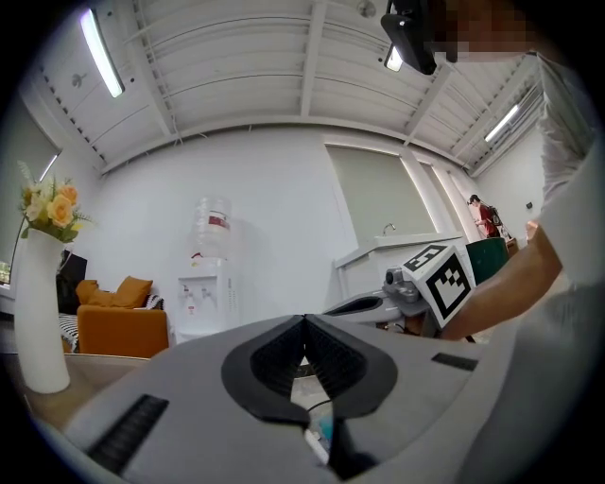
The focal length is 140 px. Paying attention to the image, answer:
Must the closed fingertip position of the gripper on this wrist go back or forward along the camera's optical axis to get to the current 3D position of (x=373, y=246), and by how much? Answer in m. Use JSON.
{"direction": "forward", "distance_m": 0.537}

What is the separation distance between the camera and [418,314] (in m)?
0.113

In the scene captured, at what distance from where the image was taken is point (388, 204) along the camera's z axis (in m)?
1.653

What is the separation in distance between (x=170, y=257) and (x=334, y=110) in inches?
108.02

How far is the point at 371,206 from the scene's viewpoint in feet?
5.221

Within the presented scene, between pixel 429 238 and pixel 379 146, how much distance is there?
6.996ft

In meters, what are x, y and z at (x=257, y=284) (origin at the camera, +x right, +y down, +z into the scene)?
(-0.339, 0.314, 1.009)

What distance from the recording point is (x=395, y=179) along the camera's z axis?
1.875 metres

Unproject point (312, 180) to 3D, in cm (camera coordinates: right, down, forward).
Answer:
(9.4, -64.7, 142.1)

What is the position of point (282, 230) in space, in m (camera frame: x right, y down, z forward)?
(-0.178, -0.098, 1.184)

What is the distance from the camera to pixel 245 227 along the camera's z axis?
1154 millimetres

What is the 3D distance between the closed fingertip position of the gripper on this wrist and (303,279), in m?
0.982

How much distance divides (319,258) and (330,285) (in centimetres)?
22.7

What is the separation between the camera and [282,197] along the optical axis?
4.274ft

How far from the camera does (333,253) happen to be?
1.163 metres

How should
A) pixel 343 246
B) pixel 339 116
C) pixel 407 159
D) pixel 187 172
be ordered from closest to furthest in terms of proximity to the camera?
pixel 343 246 → pixel 187 172 → pixel 339 116 → pixel 407 159

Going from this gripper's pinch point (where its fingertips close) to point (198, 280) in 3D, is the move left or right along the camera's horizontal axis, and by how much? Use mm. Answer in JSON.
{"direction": "left", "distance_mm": 580}

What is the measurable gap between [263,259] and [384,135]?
2.903 metres

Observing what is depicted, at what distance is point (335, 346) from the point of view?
0.223ft

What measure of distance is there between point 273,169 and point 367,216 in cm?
115.5

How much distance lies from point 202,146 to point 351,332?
7.944 feet

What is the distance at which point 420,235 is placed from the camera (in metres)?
0.691

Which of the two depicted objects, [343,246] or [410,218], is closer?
[343,246]

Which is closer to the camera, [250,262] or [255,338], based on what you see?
[255,338]

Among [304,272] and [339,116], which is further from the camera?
[339,116]

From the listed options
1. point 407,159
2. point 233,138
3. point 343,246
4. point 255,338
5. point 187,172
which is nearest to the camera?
point 255,338

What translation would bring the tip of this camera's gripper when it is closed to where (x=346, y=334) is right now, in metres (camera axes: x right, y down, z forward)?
(0.016, -0.002, -0.040)
